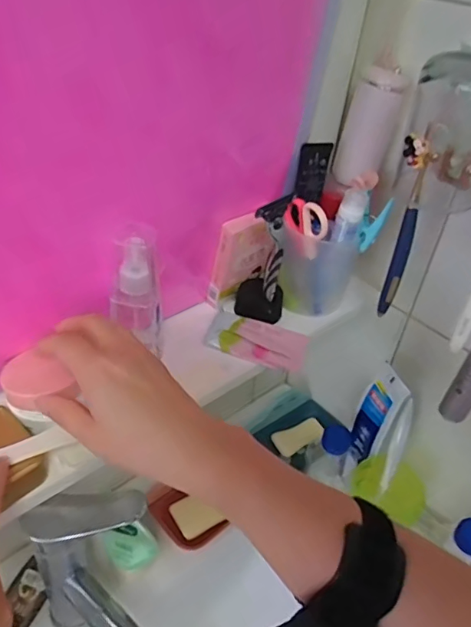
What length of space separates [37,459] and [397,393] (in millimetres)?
378

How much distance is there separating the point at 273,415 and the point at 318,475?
0.378 feet

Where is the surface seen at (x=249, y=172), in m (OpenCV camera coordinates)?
(0.013, -0.129, 0.460)

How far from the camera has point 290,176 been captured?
0.474m

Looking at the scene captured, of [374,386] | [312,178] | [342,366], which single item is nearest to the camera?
[312,178]

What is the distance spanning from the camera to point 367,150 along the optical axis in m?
0.493

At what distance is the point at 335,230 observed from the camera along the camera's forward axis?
46.0cm

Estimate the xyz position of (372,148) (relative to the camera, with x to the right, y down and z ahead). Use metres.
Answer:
(0.133, -0.161, 0.489)

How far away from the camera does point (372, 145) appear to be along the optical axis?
488 mm

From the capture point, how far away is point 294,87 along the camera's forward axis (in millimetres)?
423

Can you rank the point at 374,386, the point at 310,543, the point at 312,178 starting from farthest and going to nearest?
the point at 374,386 → the point at 312,178 → the point at 310,543

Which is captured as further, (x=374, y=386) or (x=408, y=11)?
(x=374, y=386)

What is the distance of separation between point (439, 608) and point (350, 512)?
0.065 metres

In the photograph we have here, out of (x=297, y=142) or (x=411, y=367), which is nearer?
(x=297, y=142)

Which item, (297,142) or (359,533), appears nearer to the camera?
(359,533)

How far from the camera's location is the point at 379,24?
1.527 feet

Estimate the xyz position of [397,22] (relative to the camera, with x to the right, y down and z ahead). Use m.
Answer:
(0.146, -0.263, 0.455)

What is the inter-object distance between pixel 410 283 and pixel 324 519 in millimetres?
339

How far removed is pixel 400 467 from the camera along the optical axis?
1.909ft

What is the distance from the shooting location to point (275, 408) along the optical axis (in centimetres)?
69.2

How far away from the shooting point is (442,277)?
511 mm

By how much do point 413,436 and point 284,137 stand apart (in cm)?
40.7

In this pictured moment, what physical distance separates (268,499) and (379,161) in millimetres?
355
